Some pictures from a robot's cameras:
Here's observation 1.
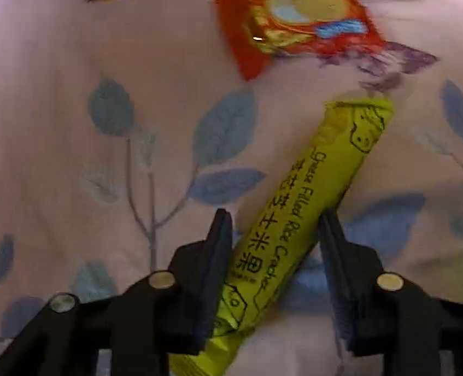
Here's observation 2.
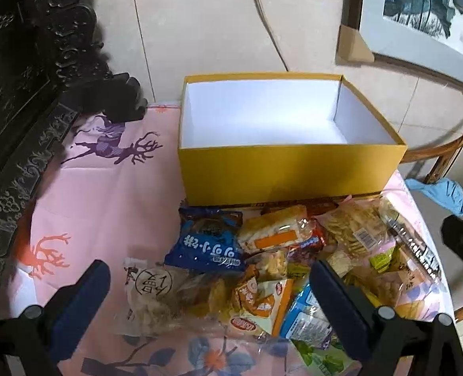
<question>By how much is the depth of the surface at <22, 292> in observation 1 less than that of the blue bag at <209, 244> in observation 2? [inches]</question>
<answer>6</answer>
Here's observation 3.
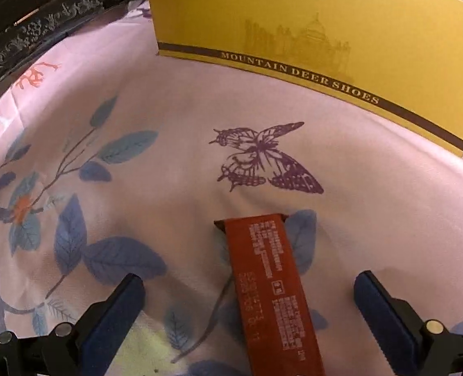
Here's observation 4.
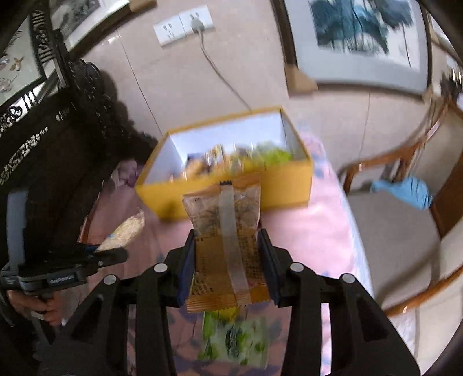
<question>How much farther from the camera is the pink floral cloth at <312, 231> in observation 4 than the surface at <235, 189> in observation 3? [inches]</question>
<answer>6</answer>
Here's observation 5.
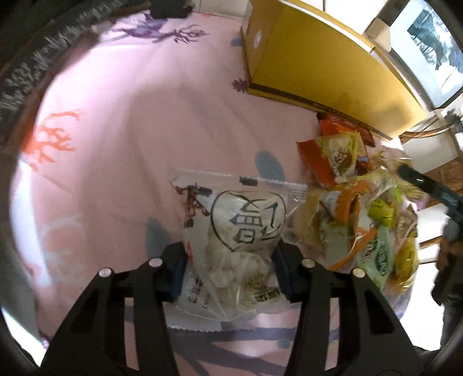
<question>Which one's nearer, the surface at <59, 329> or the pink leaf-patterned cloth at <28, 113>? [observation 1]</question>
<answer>surface at <59, 329></answer>
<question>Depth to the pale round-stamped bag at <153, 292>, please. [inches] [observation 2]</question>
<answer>9</answer>
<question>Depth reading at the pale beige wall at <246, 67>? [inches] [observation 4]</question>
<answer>17</answer>
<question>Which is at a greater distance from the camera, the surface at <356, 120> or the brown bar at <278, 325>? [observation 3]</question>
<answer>surface at <356, 120></answer>
